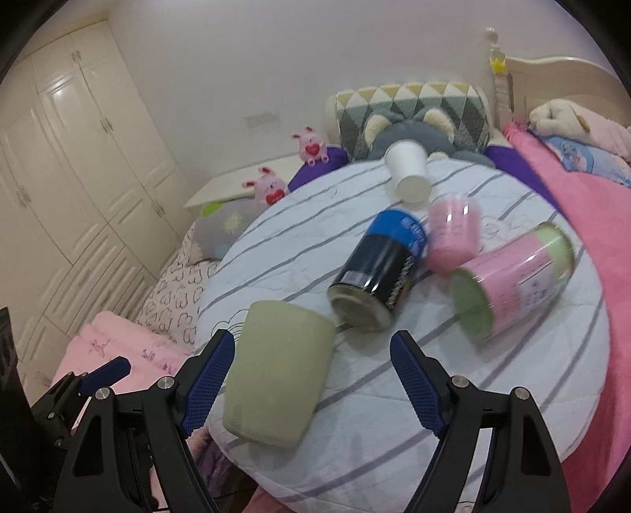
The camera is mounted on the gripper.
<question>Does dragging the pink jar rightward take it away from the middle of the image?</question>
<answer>yes</answer>
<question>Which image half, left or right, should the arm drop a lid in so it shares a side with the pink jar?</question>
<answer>right</answer>
